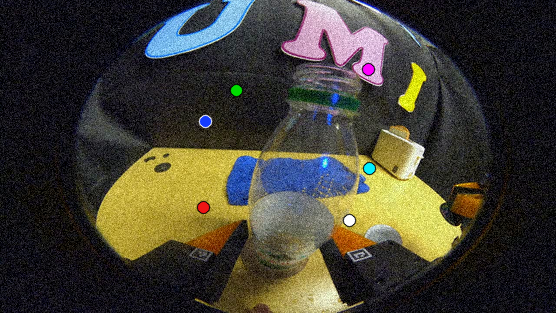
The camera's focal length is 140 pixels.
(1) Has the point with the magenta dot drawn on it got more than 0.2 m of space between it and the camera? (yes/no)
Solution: yes
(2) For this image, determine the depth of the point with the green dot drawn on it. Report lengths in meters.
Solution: 0.30 m
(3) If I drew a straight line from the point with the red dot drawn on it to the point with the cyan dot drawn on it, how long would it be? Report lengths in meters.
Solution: 0.51 m
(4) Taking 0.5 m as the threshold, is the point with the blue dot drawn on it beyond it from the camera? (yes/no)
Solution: no
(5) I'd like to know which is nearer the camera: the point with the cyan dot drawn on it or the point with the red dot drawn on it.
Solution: the point with the red dot drawn on it
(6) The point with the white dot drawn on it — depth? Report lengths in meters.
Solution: 0.22 m
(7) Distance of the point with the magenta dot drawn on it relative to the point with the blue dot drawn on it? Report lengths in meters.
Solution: 0.54 m
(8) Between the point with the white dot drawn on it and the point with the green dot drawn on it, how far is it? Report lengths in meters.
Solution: 0.42 m
